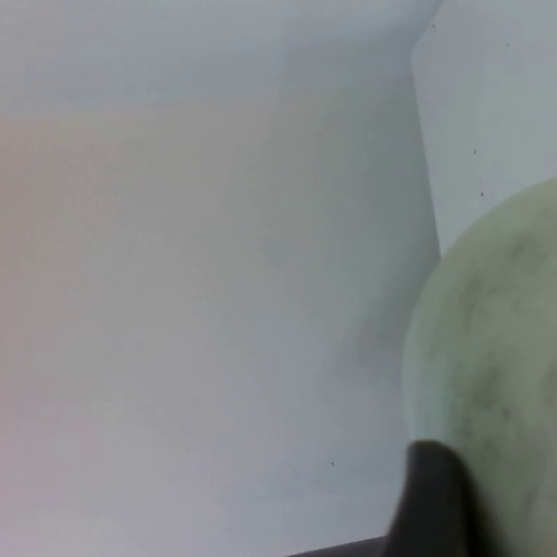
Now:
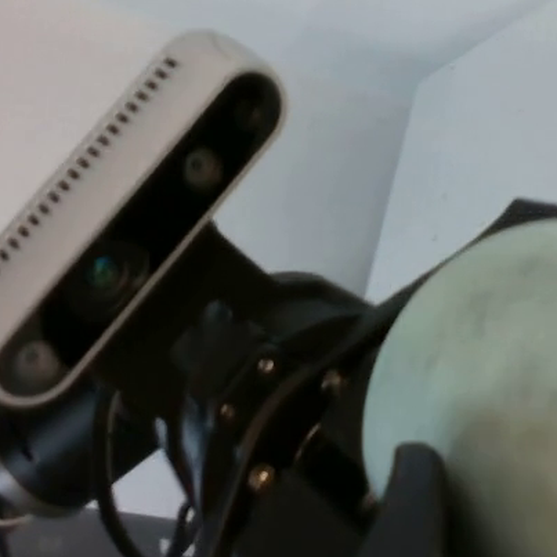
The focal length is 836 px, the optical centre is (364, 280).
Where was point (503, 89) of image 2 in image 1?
[486, 23]
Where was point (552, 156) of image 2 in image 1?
[555, 71]
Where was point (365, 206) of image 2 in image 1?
[409, 185]
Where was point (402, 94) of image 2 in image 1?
[400, 66]
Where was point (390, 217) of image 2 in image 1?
[434, 187]
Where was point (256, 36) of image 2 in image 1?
[243, 73]
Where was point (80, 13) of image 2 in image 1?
[81, 120]
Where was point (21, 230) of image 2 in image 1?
moved
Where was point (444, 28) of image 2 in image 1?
out of view
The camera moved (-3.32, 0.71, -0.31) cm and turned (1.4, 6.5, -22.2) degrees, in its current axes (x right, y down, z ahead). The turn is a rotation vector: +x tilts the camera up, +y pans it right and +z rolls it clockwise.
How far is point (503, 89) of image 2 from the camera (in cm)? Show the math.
Same point in image 1: (486, 23)
Lens distortion: small
Corrected for the turn = (486, 23) rotated by (-1.4, -6.5, 22.2) degrees = (474, 94)
Shift in x = 474 - 503 = -29 px
Pixels from centre = 474 - 364 = 110 px
Depth = (focal length * move right - pixels from centre * move ahead) / shift = (836 * (-3.32) - 110 * (-0.31)) / (-29) = (-2775.52 - (-34.1)) / (-29) = -2741.42 / (-29) = 94.5 cm
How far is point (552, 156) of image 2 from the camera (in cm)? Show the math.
Same point in image 1: (555, 71)
Lens distortion: small
Corrected for the turn = (555, 71) rotated by (-1.4, -6.5, 22.2) degrees = (518, 164)
Shift in x = 518 - 552 = -34 px
Pixels from centre = 518 - 364 = 154 px
Depth = (focal length * move right - pixels from centre * move ahead) / shift = (836 * (-3.32) - 154 * (-0.31)) / (-34) = (-2775.52 - (-47.74)) / (-34) = -2727.78 / (-34) = 80.2 cm
